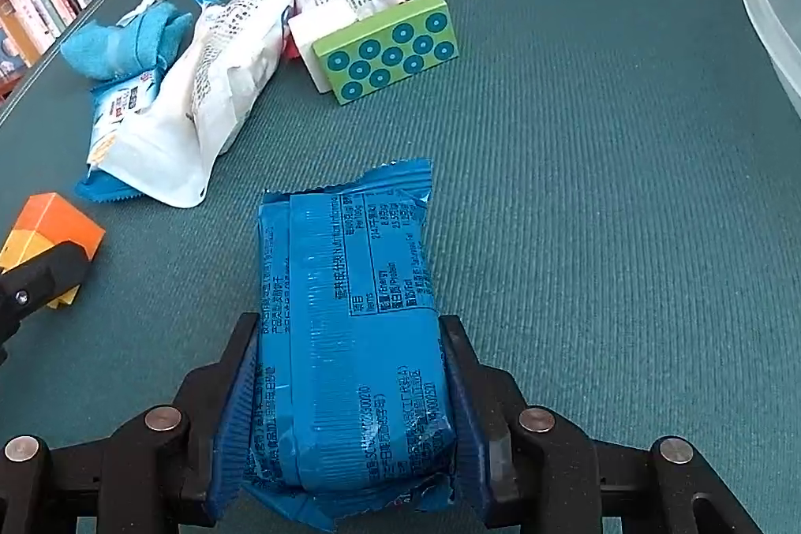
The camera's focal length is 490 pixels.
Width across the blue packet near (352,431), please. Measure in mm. 40 mm.
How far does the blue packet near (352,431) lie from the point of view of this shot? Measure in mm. 89 mm.
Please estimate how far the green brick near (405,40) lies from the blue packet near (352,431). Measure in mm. 160 mm.
